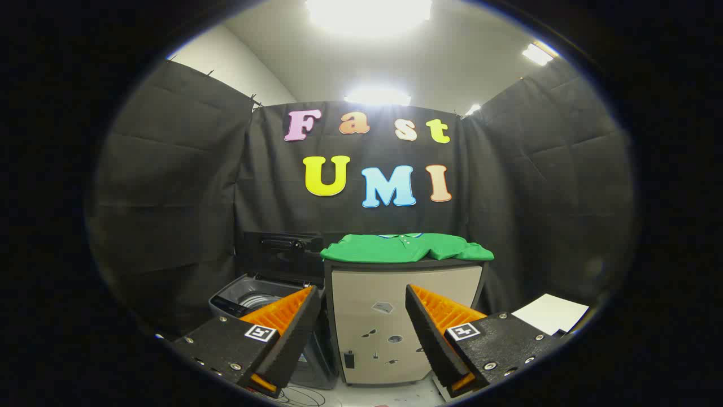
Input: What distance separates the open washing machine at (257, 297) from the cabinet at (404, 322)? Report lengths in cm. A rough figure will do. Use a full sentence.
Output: The vector from the open washing machine at (257, 297) to the cabinet at (404, 322) has a length of 60cm.
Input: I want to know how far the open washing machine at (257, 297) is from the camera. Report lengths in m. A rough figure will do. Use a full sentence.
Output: The z-distance from the camera to the open washing machine at (257, 297) is 0.59m.
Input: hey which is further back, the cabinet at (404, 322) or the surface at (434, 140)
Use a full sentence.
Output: Of the pair the cabinet at (404, 322) and the surface at (434, 140), the one farther out is the surface at (434, 140).
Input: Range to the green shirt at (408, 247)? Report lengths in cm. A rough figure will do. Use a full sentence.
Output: The camera is separated from the green shirt at (408, 247) by 47cm.
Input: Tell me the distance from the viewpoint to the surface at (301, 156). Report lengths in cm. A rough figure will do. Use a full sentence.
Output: The surface at (301, 156) lies at roughly 118cm from the camera.
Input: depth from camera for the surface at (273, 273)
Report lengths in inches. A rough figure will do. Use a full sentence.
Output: From where the picture was taken, the surface at (273, 273) is about 26in away.
